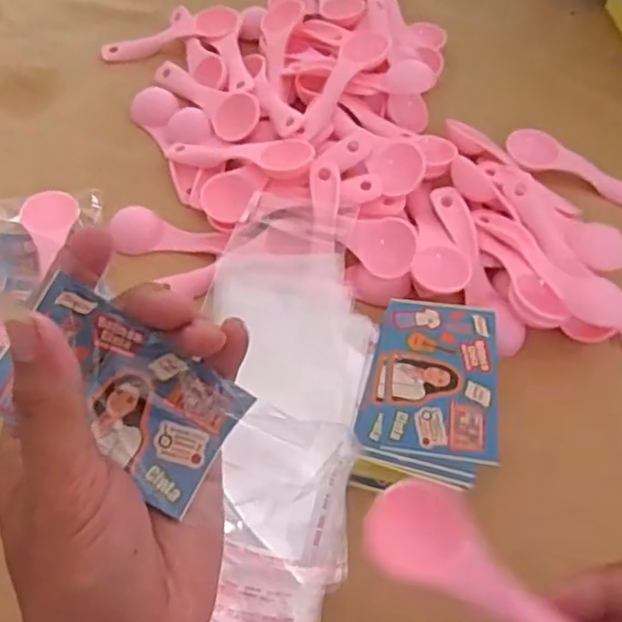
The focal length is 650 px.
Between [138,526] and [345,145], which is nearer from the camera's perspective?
[138,526]

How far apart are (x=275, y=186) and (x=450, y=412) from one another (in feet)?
0.59

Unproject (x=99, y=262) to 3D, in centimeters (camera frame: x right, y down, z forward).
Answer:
(-7.8, -1.8, 23.7)

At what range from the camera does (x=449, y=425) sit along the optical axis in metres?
0.34

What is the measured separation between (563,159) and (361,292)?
17.8cm

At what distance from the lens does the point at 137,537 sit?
0.714ft

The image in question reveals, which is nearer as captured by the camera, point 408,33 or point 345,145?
point 345,145

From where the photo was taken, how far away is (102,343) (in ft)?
0.80

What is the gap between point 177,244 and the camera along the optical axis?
42.4 cm

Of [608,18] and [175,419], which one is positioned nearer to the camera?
[175,419]

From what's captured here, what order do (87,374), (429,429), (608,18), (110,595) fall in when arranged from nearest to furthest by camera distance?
(110,595)
(87,374)
(429,429)
(608,18)

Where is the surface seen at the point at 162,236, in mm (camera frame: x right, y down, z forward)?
(-98, -49, 423)

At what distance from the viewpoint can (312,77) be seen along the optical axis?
19.21 inches

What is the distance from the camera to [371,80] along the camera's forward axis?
0.45 m

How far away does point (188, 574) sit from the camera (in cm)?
24.0

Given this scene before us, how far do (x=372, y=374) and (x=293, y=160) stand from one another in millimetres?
151

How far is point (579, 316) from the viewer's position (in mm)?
364

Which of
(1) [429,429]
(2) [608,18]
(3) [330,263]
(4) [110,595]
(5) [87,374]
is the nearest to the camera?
(4) [110,595]

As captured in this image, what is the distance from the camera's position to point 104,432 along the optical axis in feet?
0.80

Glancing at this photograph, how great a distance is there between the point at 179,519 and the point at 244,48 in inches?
15.25

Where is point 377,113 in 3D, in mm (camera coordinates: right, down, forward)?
(47, -141, 459)

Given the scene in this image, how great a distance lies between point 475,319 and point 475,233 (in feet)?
0.21
